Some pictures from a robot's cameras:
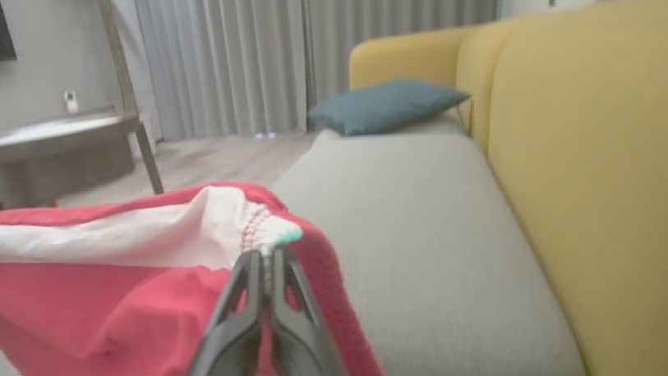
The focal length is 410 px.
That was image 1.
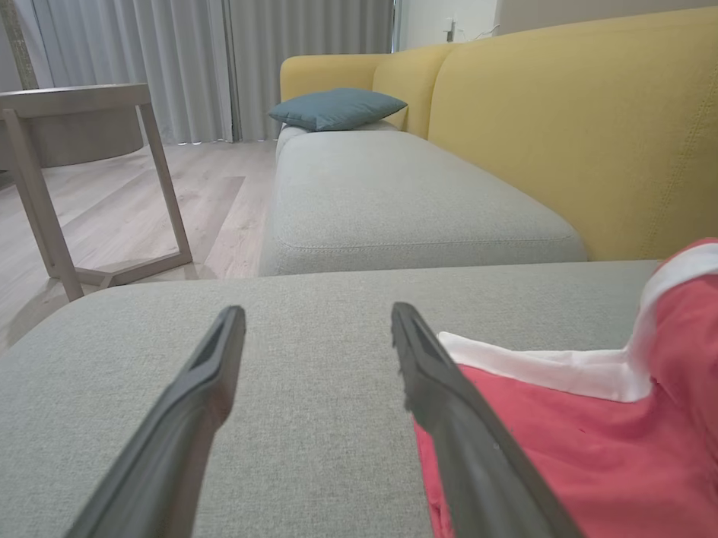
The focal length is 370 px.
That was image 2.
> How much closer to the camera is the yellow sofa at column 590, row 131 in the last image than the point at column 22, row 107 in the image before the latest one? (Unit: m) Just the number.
1.74
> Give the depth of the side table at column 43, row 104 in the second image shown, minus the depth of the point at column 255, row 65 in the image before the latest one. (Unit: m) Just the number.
-3.01
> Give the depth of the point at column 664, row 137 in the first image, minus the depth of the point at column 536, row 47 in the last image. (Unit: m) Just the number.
-0.52
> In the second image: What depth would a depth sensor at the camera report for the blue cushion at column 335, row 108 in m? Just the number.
1.60
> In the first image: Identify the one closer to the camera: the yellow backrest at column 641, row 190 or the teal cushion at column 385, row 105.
yellow backrest
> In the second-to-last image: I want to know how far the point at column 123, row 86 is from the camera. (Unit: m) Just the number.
3.17
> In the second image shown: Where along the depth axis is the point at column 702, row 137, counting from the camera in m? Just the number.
0.55
